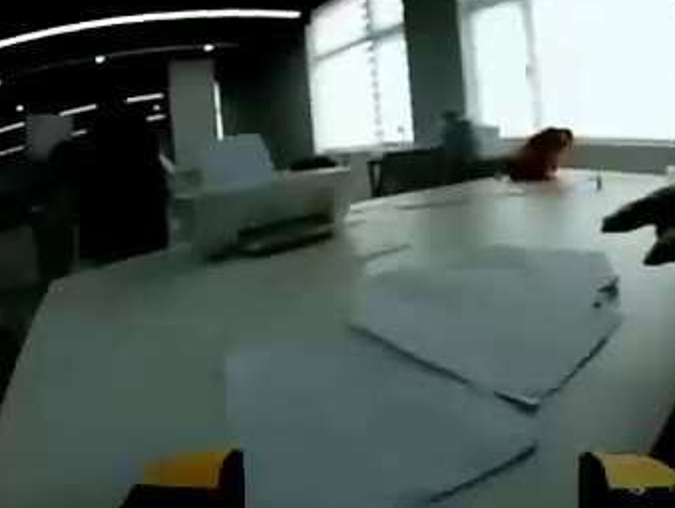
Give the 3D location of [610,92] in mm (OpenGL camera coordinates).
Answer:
(1637, 1019, -2047)

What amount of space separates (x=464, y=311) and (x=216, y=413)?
0.299 m

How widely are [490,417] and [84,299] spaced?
2.488ft

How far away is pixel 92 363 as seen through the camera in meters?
0.456

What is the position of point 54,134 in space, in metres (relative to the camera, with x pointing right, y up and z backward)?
(-2.154, 0.879, -2.530)

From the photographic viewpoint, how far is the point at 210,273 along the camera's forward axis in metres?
0.793

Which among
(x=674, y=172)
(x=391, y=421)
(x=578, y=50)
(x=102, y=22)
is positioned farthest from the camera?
(x=102, y=22)

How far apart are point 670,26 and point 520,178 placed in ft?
4.816

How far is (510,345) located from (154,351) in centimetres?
41.1

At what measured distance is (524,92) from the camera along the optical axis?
8.525 ft

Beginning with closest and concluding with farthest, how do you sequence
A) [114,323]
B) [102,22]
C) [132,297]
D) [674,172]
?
[114,323] → [132,297] → [674,172] → [102,22]

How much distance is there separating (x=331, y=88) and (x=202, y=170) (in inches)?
148.60

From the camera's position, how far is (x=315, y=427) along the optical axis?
1.007 ft

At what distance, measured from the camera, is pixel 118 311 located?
639 mm

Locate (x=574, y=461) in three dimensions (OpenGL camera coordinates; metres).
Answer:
(0.151, -0.137, -0.219)

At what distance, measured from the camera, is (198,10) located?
3.641 meters

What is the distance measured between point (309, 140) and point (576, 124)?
3414 millimetres

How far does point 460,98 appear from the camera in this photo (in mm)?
3023

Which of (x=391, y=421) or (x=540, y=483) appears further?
(x=391, y=421)

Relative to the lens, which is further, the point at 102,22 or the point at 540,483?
the point at 102,22

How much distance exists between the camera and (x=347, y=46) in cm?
415.9

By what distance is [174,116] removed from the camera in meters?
5.438

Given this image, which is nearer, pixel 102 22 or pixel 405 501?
pixel 405 501
